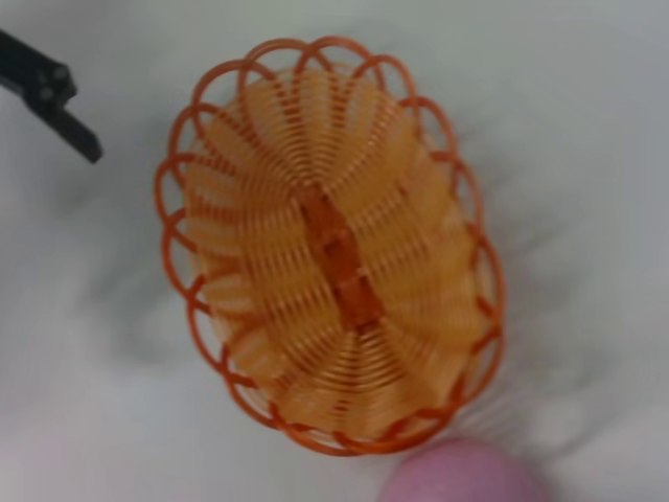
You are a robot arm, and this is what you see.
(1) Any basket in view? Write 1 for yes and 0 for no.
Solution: 1
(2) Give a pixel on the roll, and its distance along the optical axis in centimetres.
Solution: I can't spot any roll.
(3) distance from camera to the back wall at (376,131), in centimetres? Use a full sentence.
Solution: I can't find the back wall in this picture.
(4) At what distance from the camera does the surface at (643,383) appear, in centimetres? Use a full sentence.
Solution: The distance between the lens and the surface at (643,383) is 22.7 cm.
